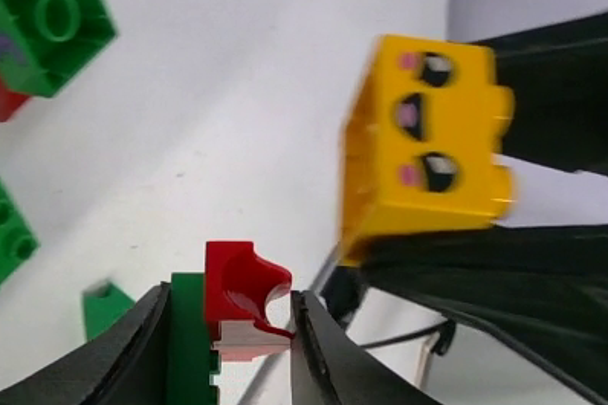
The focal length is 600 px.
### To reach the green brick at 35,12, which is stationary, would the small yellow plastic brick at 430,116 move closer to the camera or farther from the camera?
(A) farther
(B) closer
(A)

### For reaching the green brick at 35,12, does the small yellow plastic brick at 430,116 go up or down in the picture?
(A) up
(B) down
(A)

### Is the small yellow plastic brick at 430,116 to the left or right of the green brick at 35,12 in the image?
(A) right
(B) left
(A)

